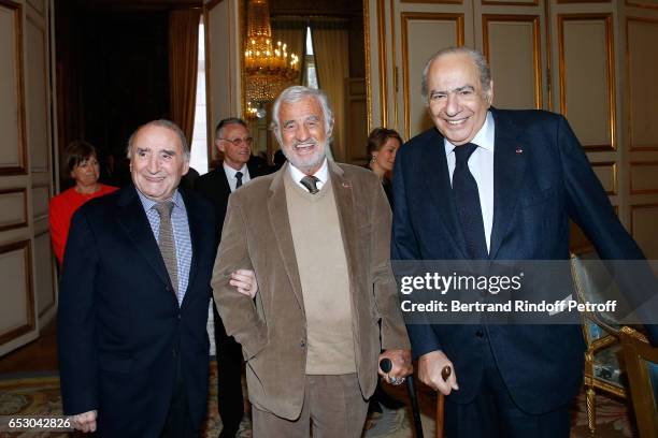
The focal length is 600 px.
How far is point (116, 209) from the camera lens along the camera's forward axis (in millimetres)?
2018

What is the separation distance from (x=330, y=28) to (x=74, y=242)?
9.50m

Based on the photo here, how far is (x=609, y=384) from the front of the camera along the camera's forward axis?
3152 millimetres

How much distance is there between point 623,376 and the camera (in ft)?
10.2

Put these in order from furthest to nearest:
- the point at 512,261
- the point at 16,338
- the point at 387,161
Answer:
1. the point at 16,338
2. the point at 387,161
3. the point at 512,261

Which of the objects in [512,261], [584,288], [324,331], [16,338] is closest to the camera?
[512,261]

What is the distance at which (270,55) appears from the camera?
8.06m

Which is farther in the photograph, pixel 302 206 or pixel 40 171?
pixel 40 171

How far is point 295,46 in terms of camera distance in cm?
1064

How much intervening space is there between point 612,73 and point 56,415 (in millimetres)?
6066

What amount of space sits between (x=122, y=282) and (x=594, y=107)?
5.79 m

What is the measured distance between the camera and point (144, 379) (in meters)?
1.96

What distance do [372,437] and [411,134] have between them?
3446 mm

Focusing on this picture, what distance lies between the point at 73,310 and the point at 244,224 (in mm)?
609

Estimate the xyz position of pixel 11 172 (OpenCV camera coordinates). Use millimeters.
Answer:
(-2762, -407, 5219)

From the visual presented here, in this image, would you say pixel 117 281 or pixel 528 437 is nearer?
pixel 528 437

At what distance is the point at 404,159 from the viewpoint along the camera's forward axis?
190 cm

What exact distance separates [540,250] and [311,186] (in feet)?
2.55

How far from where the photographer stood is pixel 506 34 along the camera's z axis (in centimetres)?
623

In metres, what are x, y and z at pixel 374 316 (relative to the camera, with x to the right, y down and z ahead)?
(0.15, 0.33, 2.02)

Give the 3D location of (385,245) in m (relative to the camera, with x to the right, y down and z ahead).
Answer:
(0.19, 0.09, 2.04)

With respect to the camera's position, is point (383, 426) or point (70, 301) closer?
point (70, 301)

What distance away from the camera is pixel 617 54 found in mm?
6363
